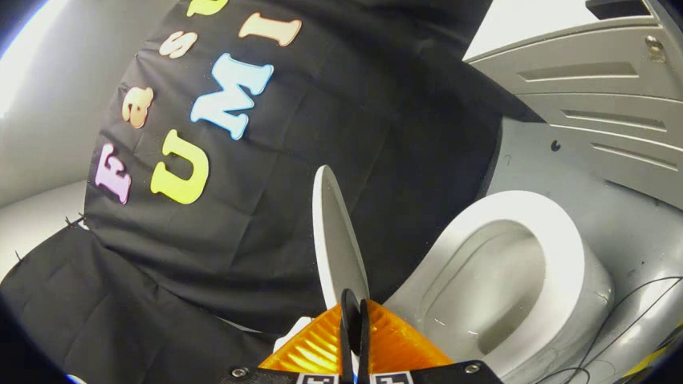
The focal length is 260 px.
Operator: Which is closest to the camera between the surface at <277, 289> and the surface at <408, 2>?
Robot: surface at <408, 2>
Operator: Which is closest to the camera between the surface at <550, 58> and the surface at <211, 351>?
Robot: surface at <550, 58>
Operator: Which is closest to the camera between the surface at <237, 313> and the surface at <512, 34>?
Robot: surface at <512, 34>
